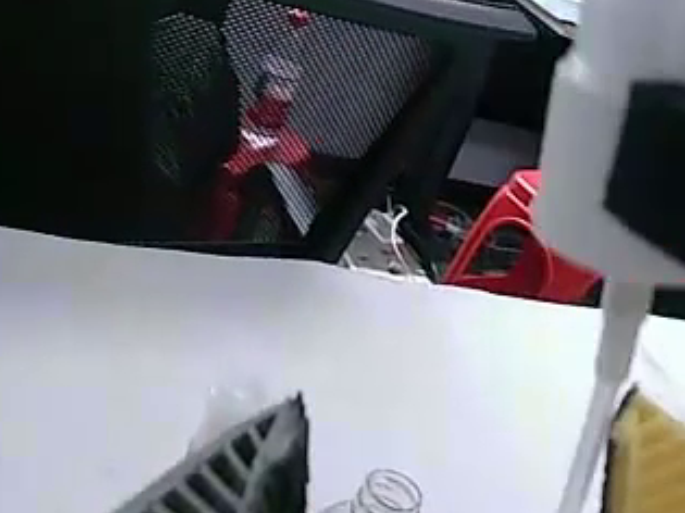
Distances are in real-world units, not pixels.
Q1. What distance separates pixel column 531, row 255 from pixel column 314, row 168? Reply in plain English.
A1. About 52.9 inches.

Q2. Less than 10 inches from the camera: is that where pixel column 183, row 57 is? Reply YES or NO.
A2. NO.

Q3. Give me the depth of pixel column 244, row 451. Reply in plain English.
A3. Close to 4.5 inches.

